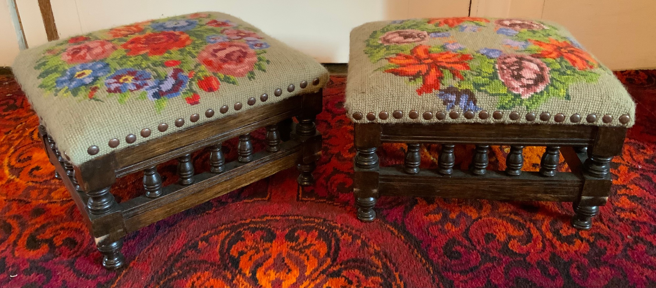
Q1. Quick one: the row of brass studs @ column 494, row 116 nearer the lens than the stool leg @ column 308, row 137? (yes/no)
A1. yes

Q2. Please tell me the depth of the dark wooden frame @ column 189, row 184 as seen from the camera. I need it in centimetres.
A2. The dark wooden frame @ column 189, row 184 sits about 82.0 cm away.

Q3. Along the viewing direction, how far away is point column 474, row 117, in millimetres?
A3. It's roughly 739 mm from the lens.

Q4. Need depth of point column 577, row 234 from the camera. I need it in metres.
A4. It's about 0.829 m away.

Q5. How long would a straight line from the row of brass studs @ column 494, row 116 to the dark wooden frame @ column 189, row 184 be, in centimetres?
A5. Close to 36.6 cm.

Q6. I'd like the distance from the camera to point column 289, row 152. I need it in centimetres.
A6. Roughly 89.0 cm from the viewpoint.

